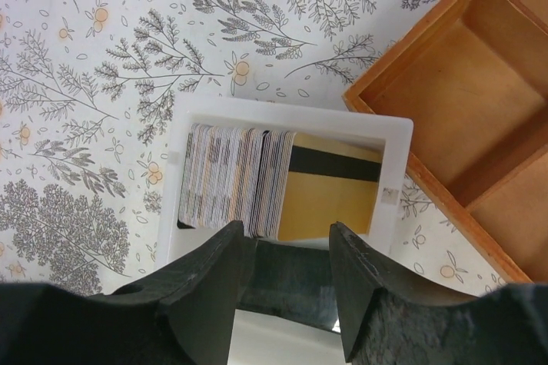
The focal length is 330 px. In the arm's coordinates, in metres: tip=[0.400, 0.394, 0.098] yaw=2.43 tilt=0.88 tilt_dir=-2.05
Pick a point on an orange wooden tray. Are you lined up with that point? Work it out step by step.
Orange wooden tray: pixel (496, 115)
Going straight down, the gripper lands at: (291, 225)
Offset right in the picture ~ 0.109 m
Offset up in the picture ~ 0.061 m
Picture right, in the arm's axes = (cos(yaw), sin(yaw)) = (cos(2.43), sin(2.43)) = (-0.757, 0.653)
Picture up, in the arm's axes = (-sin(yaw), cos(yaw)) = (-0.653, -0.757)
Move = offset right * picture right + offset up * picture up = 0.109 * (-0.757, 0.653) + 0.061 * (-0.653, -0.757) = (-0.122, 0.025) m
Target = tip + move = (0.400, 0.394) + (-0.122, 0.025) = (0.278, 0.419) m
Length of the move = sqrt((-0.122)**2 + 0.025**2) = 0.125 m
Lined up (within 0.02 m)? 0.125 >= 0.02, so no
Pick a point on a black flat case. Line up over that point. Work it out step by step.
Black flat case: pixel (297, 280)
Going straight down, the gripper lands at: (291, 225)
Offset right in the picture ~ -0.016 m
Offset up in the picture ~ -0.048 m
Picture right, in the arm's axes = (cos(yaw), sin(yaw)) = (cos(2.43), sin(2.43)) = (-0.757, 0.653)
Picture up, in the arm's axes = (-sin(yaw), cos(yaw)) = (-0.653, -0.757)
Move = offset right * picture right + offset up * picture up = -0.016 * (-0.757, 0.653) + (-0.048) * (-0.653, -0.757) = (0.043, 0.026) m
Target = tip + move = (0.400, 0.394) + (0.043, 0.026) = (0.443, 0.420) m
Length of the move = sqrt(0.043**2 + 0.026**2) = 0.050 m
Lined up before moving (within 0.02 m)? 0.050 >= 0.02, so no
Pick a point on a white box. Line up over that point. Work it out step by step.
White box: pixel (396, 134)
Going straight down, the gripper lands at: (291, 225)
Offset right in the picture ~ 0.048 m
Offset up in the picture ~ 0.043 m
Picture right, in the arm's axes = (cos(yaw), sin(yaw)) = (cos(2.43), sin(2.43)) = (-0.757, 0.653)
Picture up, in the arm's axes = (-sin(yaw), cos(yaw)) = (-0.653, -0.757)
Move = offset right * picture right + offset up * picture up = 0.048 * (-0.757, 0.653) + 0.043 * (-0.653, -0.757) = (-0.064, -0.001) m
Target = tip + move = (0.400, 0.394) + (-0.064, -0.001) = (0.336, 0.393) m
Length of the move = sqrt((-0.064)**2 + (-0.001)**2) = 0.064 m
Lined up before moving (within 0.02 m)? 0.064 >= 0.02, so no
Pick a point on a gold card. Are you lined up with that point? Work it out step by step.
Gold card: pixel (332, 197)
Going straight down, the gripper lands at: (291, 225)
Offset right in the picture ~ 0.018 m
Offset up in the picture ~ 0.014 m
Picture right, in the arm's axes = (cos(yaw), sin(yaw)) = (cos(2.43), sin(2.43)) = (-0.757, 0.653)
Picture up, in the arm's axes = (-sin(yaw), cos(yaw)) = (-0.653, -0.757)
Move = offset right * picture right + offset up * picture up = 0.018 * (-0.757, 0.653) + 0.014 * (-0.653, -0.757) = (-0.023, 0.001) m
Target = tip + move = (0.400, 0.394) + (-0.023, 0.001) = (0.377, 0.395) m
Length of the move = sqrt((-0.023)**2 + 0.001**2) = 0.023 m
Lined up (within 0.02 m)? 0.023 >= 0.02, so no
